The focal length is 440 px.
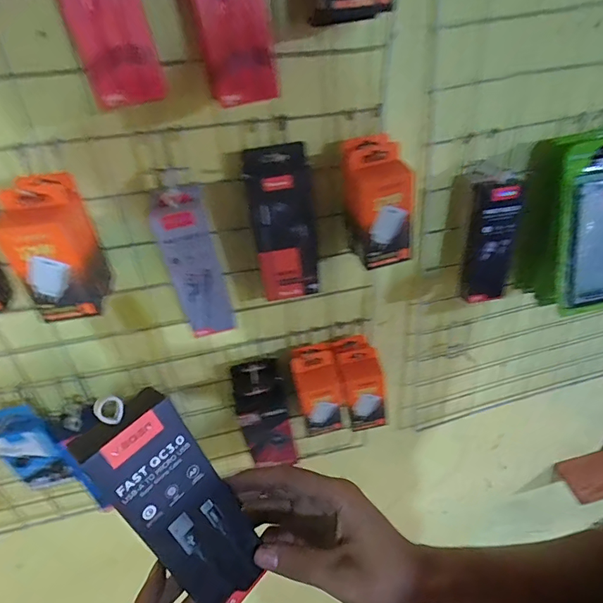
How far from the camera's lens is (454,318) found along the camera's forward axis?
2.220 feet

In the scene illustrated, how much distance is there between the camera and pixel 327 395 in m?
0.580

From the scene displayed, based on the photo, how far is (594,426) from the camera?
99.0 cm

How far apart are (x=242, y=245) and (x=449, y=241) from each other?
0.281 meters

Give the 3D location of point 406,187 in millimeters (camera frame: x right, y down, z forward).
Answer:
(105, -113, 434)

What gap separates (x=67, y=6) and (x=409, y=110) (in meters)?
0.370

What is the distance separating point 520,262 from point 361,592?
1.465 feet

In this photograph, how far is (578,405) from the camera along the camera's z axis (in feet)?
3.032

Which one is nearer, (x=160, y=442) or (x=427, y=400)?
(x=160, y=442)

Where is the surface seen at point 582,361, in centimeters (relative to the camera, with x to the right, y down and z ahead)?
(53.7, 11.4, 83.2)

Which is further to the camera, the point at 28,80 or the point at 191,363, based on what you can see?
the point at 191,363

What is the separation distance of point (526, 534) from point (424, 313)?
97.7 cm

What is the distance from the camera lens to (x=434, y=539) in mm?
1103

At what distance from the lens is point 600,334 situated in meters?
0.785

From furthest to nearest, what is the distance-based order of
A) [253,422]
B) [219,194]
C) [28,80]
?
[253,422] → [219,194] → [28,80]

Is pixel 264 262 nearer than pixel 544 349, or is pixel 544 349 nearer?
pixel 264 262

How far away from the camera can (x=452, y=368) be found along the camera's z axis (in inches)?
29.14

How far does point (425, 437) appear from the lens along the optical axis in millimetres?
831

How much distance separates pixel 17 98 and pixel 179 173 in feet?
0.484

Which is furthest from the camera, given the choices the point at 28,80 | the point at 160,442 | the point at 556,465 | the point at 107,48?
the point at 556,465

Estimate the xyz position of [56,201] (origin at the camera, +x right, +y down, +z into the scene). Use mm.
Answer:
(-215, -88, 381)

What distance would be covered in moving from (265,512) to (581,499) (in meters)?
1.019

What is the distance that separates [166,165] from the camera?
448 mm
